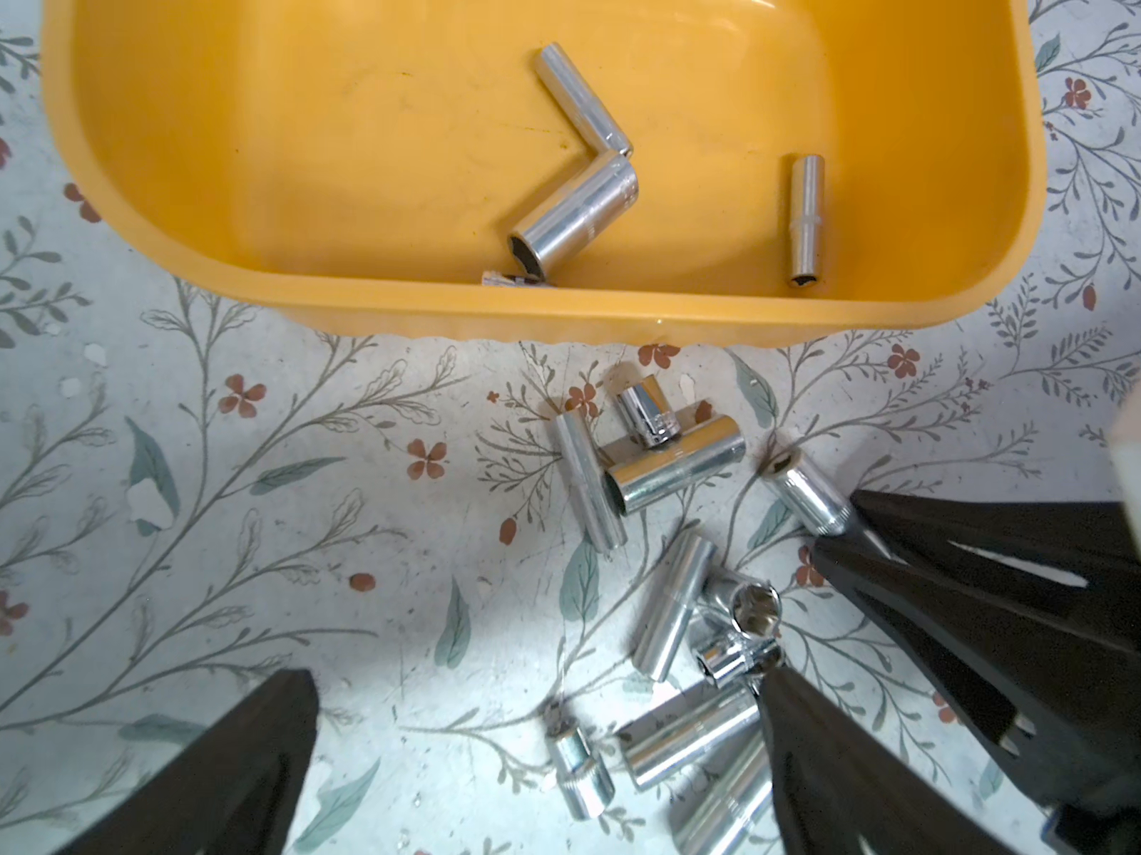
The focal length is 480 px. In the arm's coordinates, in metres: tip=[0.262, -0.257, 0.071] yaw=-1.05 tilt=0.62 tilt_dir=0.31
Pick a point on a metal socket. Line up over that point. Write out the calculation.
Metal socket: at (675, 467)
Spot straight below the gripper: (521, 611)
Offset right in the image ≈ 0.051 m
Offset up in the image ≈ 0.045 m
Image right, in the arm's axes = (cos(yaw), sin(yaw)) = (cos(-1.05), sin(-1.05)) = (0.498, -0.867)
Image up, in the arm's axes = (-sin(yaw), cos(yaw)) = (0.867, 0.498)
Move = offset right · image right + offset up · image up = 0.051 · (0.498, -0.867) + 0.045 · (0.867, 0.498) = (0.064, -0.022) m
Goal = tip + move = (0.262, -0.257) + (0.064, -0.022) = (0.326, -0.279) m
Distance to move = √(0.064² + (-0.022)²) = 0.068 m
Lined up before the move (within 0.02 m)? 0.068 ≥ 0.02, so no
